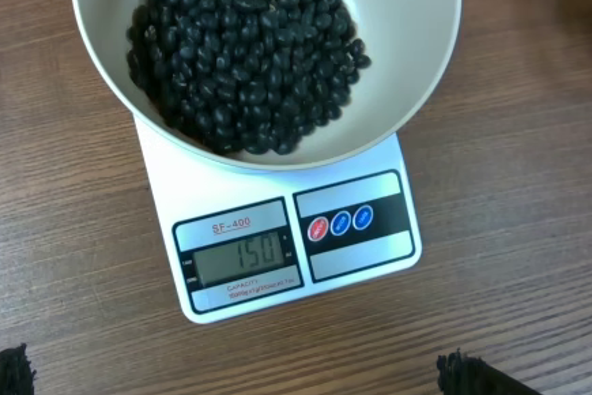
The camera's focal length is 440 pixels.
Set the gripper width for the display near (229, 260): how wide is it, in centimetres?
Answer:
2.1 centimetres
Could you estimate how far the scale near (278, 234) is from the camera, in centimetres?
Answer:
26.2 centimetres
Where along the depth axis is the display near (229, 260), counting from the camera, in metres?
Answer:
0.260 metres
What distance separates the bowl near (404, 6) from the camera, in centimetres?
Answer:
22.6 centimetres
